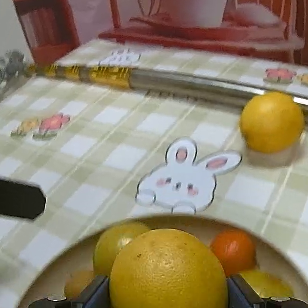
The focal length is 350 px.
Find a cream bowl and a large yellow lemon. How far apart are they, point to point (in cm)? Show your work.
Cream bowl: at (280, 259), depth ≈ 21.3 cm
Large yellow lemon: at (168, 295), depth ≈ 11.9 cm
Difference in the image plane ≈ 7.1 cm
Depth difference = 21.3 - 11.9 = 9.4 cm
Total distance = √(difference in the image plane² + depth difference²) = √(7.1² + 9.4²) = 11.8 cm
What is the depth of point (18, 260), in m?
0.278
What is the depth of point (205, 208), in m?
0.288
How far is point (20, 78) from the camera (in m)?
0.567
